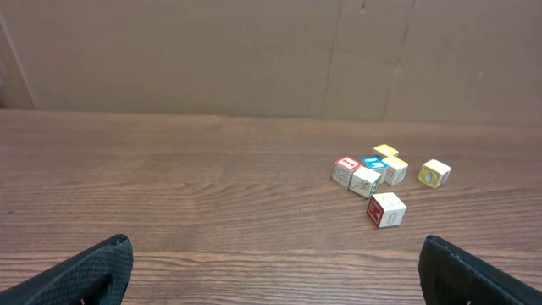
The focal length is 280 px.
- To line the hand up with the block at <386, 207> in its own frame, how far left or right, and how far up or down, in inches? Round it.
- 5 in right, then 5 in down.
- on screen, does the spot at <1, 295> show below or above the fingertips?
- Below.
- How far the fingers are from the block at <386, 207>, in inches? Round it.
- Around 11 in.
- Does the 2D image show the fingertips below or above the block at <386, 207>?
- Below.
